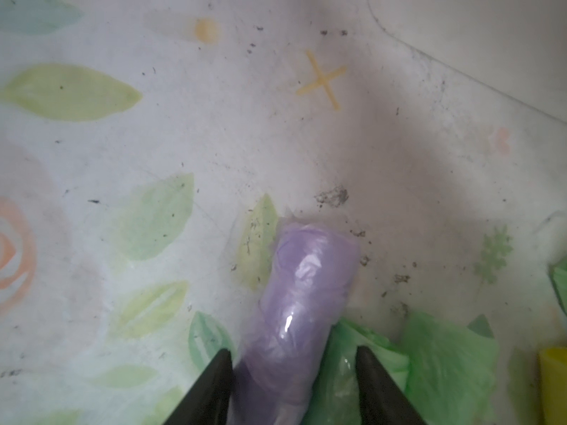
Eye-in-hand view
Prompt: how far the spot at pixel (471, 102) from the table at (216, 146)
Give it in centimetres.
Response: Approximately 15.3 centimetres

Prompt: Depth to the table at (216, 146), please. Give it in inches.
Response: Approximately 4.7 inches

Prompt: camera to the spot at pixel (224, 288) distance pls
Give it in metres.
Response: Approximately 0.115 metres

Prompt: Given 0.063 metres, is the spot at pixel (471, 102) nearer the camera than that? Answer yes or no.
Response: No

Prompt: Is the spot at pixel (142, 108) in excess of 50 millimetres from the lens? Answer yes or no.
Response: Yes

